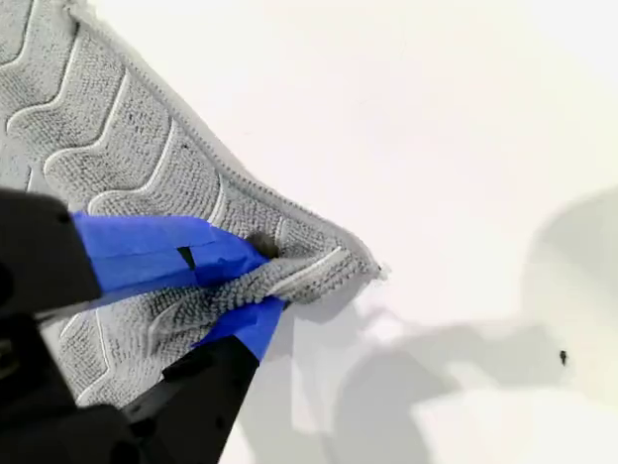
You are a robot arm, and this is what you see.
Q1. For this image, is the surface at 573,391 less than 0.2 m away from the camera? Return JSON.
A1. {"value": true}

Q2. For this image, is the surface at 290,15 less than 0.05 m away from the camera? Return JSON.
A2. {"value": false}

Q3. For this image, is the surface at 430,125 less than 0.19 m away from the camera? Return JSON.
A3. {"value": true}

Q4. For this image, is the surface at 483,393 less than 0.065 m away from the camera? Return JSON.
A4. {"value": false}

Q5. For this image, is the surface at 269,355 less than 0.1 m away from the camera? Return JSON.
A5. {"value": false}

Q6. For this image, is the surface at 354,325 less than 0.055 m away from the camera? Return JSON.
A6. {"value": false}

